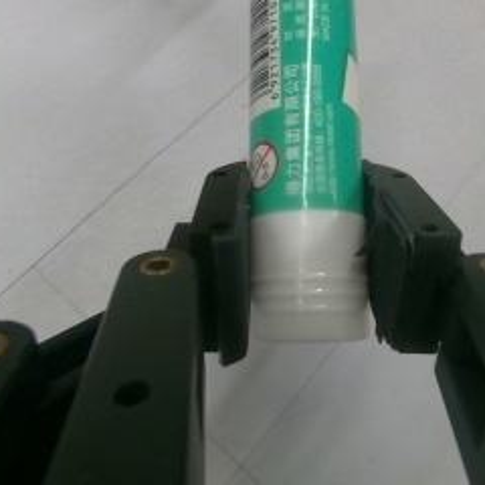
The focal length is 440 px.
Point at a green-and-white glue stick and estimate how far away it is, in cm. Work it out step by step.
Location: (306, 152)
Opposite edges: (249, 172), (362, 168)
Span in pixels = sqrt((362 - 249)**2 + (172 - 168)**2) = 113 px
Physical span ~ 2.6 cm
Distance = focal length * physical span / span in pixels = 440 * 2.6 / 113 = 10.1 cm
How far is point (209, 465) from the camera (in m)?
0.132
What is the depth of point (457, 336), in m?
0.077
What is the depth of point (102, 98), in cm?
16.3
